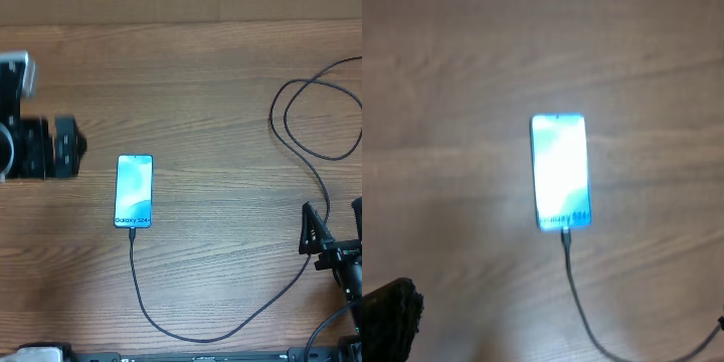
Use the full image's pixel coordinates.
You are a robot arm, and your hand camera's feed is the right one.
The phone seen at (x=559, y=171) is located 14.2 inches from the end effector's fingertips.
